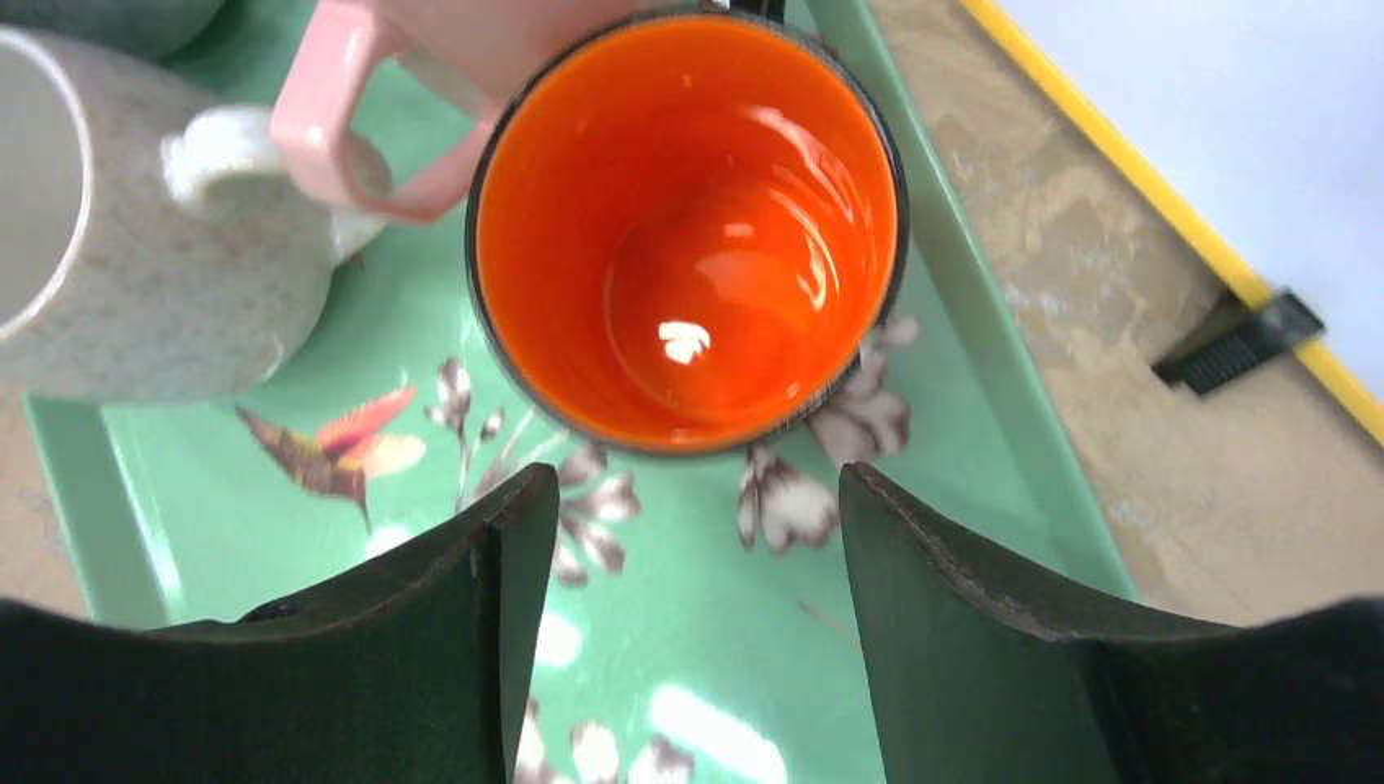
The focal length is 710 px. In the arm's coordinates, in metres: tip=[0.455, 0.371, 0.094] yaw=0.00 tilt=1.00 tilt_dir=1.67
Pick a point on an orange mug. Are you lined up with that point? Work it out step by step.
Orange mug: pixel (689, 204)
Going straight down, the gripper lands at: (737, 474)
Offset right in the picture ≈ -0.007 m
Offset up in the picture ≈ 0.070 m
Picture right, in the arm's axes = (cos(yaw), sin(yaw)) = (cos(0.00), sin(0.00)) = (1.000, 0.000)
Picture up, in the arm's axes = (-sin(yaw), cos(yaw)) = (0.000, 1.000)
Move = offset right × picture right + offset up × picture up = -0.007 × (1.000, 0.000) + 0.070 × (0.000, 1.000) = (-0.007, 0.070) m
New position = tip + move = (0.455, 0.371) + (-0.007, 0.070) = (0.448, 0.441) m
Length of the move = √((-0.007)² + 0.070²) = 0.070 m
Lined up (within 0.02 m)? 0.070 ≥ 0.02, so no
